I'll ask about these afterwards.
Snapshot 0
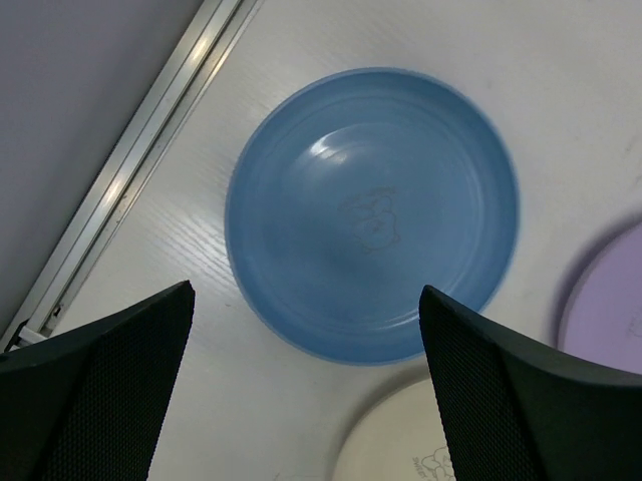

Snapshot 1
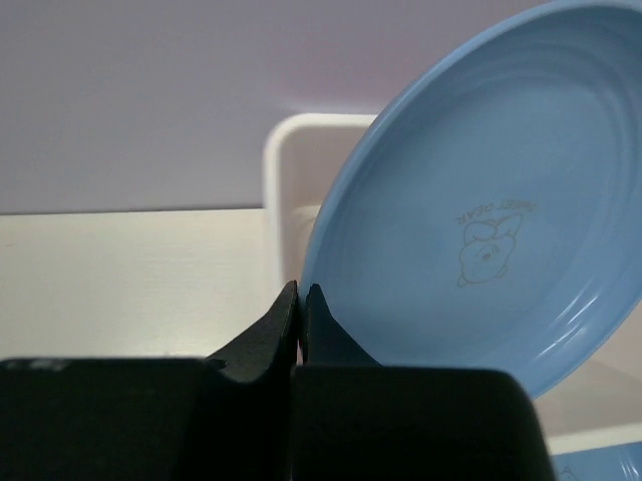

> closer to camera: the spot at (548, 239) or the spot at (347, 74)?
the spot at (548, 239)
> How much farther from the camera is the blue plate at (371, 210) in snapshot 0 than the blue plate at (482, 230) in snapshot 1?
10.5 centimeters
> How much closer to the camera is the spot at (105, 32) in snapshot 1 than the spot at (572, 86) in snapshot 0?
4.5 centimeters
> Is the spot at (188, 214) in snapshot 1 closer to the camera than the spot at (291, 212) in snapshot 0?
no
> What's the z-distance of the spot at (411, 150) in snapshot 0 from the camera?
27.1 centimeters
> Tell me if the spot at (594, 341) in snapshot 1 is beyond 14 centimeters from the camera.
yes
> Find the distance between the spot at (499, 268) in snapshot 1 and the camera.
18.7 centimeters
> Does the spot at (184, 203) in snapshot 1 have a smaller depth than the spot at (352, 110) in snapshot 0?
no
